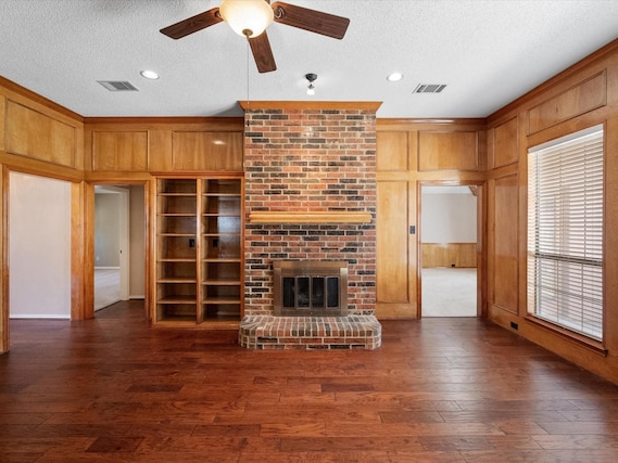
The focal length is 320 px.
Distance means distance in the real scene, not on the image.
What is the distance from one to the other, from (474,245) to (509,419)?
8449 millimetres

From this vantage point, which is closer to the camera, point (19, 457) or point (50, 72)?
point (19, 457)

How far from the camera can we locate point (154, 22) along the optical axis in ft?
7.65

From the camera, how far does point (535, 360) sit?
9.89ft

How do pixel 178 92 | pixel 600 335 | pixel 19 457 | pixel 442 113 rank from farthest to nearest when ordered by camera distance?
pixel 442 113 → pixel 178 92 → pixel 600 335 → pixel 19 457

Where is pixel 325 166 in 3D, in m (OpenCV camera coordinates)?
(0.20, -0.79, 3.84)

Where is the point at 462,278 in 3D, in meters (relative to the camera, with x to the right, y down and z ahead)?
(3.73, 1.14, 7.69)

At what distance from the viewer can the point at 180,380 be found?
106 inches

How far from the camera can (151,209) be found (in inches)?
171

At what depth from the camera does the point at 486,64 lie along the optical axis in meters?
2.89

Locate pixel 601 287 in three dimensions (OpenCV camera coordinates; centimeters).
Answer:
(255, 49, 273)

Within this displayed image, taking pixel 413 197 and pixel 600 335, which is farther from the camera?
pixel 413 197

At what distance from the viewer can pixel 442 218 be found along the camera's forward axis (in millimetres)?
9874

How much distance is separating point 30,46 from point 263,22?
2257mm

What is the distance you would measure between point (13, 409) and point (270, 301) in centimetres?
229

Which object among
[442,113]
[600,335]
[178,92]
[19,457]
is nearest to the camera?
[19,457]

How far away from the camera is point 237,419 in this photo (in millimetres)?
2141

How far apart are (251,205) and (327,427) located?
2528 millimetres

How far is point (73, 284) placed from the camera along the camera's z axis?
4446 mm

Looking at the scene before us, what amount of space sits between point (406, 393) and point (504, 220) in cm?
272

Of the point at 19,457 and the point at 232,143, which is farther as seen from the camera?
the point at 232,143

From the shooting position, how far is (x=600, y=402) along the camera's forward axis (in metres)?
2.29

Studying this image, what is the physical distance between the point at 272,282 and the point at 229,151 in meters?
1.87
